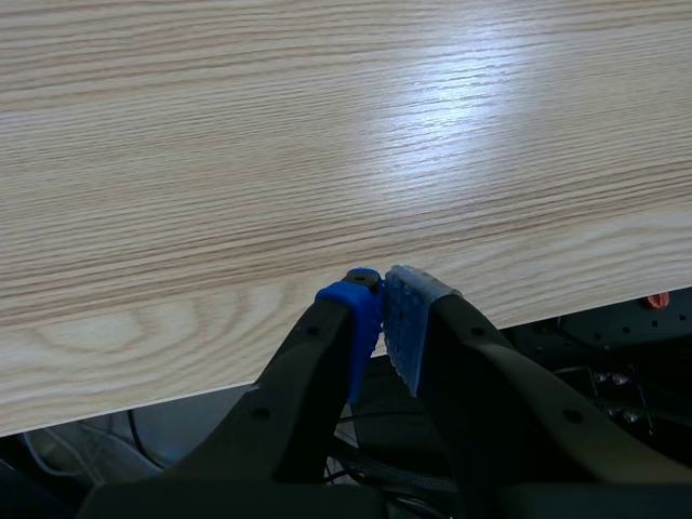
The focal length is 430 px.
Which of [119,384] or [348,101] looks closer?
[119,384]

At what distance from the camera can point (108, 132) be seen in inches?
6.62

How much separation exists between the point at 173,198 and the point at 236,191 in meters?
0.024

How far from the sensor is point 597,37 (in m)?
0.195

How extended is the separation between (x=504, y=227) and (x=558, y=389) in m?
0.112

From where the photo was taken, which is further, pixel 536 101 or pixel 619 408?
pixel 619 408

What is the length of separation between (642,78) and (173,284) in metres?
0.224

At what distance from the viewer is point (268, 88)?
17.7 centimetres

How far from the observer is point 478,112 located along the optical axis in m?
0.183

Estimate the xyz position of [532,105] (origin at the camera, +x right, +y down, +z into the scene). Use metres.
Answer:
(0.080, -0.072, 0.186)

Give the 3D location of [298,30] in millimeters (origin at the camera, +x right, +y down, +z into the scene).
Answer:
(-22, -103, 183)

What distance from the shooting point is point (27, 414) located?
0.147m

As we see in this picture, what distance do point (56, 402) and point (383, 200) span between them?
141 millimetres

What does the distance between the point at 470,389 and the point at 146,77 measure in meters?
0.173

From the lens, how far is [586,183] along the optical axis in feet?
0.594

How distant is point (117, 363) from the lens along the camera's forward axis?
0.499 feet

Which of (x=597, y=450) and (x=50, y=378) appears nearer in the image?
(x=597, y=450)

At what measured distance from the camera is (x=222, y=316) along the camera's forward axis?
0.158 m

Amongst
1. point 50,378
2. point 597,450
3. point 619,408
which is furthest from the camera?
point 619,408

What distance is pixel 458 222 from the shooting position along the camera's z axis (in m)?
0.173

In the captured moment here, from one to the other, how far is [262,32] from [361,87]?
49 millimetres

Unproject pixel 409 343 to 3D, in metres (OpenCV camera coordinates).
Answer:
(0.016, 0.021, 0.118)

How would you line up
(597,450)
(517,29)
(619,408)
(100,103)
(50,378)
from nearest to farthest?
1. (597,450)
2. (50,378)
3. (100,103)
4. (517,29)
5. (619,408)
